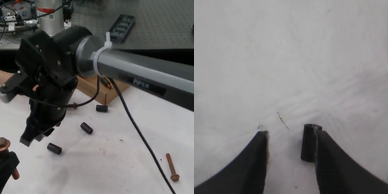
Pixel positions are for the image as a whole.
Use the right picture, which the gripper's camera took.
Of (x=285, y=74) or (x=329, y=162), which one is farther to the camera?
(x=285, y=74)

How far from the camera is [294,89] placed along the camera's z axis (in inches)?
7.96

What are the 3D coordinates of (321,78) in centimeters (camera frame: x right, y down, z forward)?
(3.2, -1.9, 20.1)

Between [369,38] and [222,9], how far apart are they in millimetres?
155

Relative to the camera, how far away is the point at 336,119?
0.202 metres

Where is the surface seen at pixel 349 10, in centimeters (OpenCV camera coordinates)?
(6.0, -8.9, 19.9)

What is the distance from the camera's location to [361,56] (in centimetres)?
20.0

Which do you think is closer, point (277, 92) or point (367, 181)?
point (367, 181)

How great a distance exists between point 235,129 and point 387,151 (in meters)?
0.156

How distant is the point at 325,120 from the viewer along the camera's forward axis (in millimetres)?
202

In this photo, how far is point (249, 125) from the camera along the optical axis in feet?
0.668

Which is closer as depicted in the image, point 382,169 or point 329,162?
point 329,162

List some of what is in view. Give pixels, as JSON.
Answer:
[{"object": "short black sleeve", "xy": [310, 142]}]

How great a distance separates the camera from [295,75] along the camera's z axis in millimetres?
202

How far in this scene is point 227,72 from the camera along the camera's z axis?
203 mm

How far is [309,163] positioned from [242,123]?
0.261ft

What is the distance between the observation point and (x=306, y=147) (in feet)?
0.605

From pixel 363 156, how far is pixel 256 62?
5.71 inches
